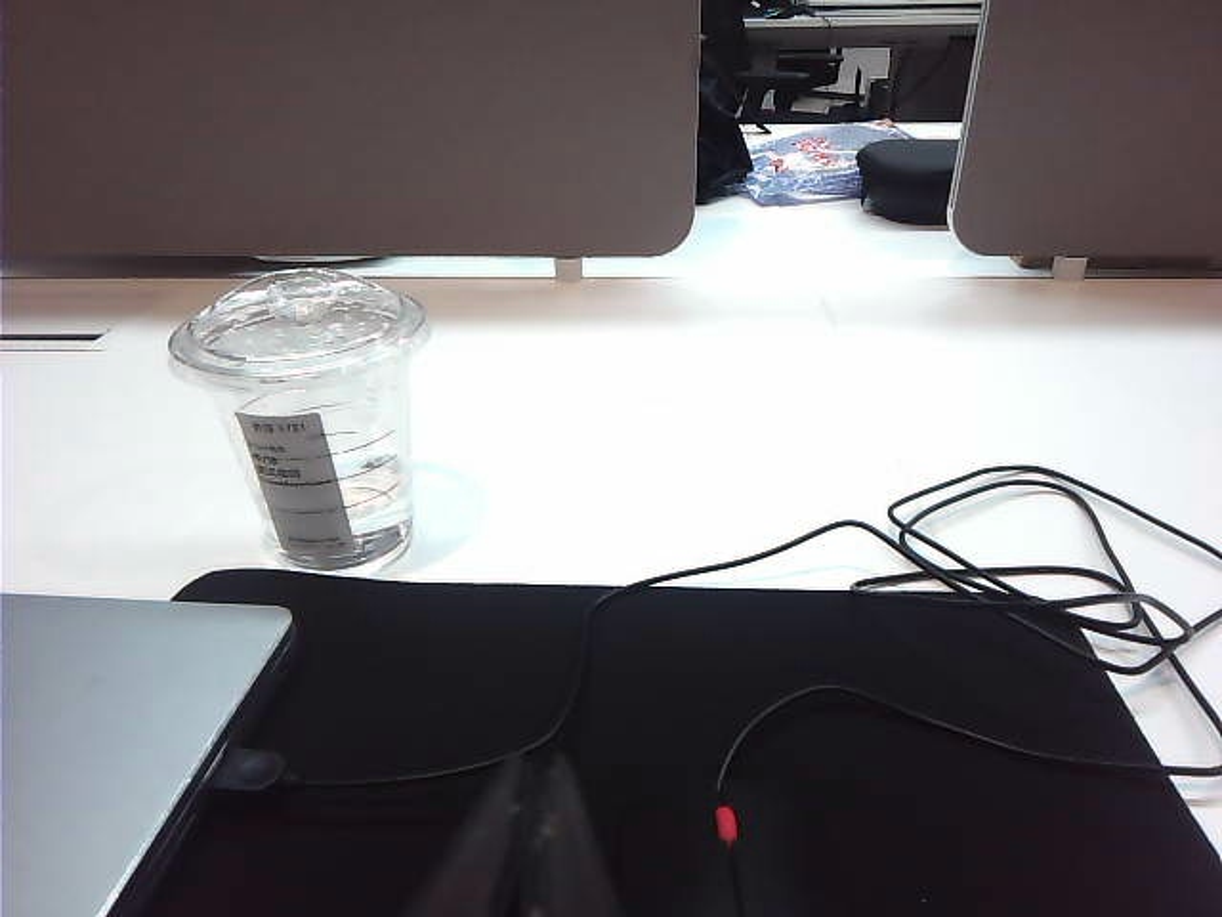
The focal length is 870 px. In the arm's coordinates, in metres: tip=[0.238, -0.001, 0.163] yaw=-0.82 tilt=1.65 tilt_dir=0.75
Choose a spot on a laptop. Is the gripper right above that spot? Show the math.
Laptop: pixel (128, 696)
Spot straight below the gripper: below the image
Offset right in the image ≈ -0.152 m
Offset up in the image ≈ 0.143 m
Image right, in the arm's axes = (cos(yaw), sin(yaw)) = (cos(-0.82), sin(-0.82)) = (0.682, -0.731)
Image up, in the arm's axes = (-sin(yaw), cos(yaw)) = (0.731, 0.682)
Move = offset right × image right + offset up × image up = -0.152 × (0.682, -0.731) + 0.143 × (0.731, 0.682) = (0.001, 0.209) m
Target = tip + move = (0.238, -0.001) + (0.001, 0.209) = (0.239, 0.208) m
Distance to move = √(0.001² + 0.209²) = 0.209 m
Lined up (within 0.02 m)? 0.209 ≥ 0.02, so no
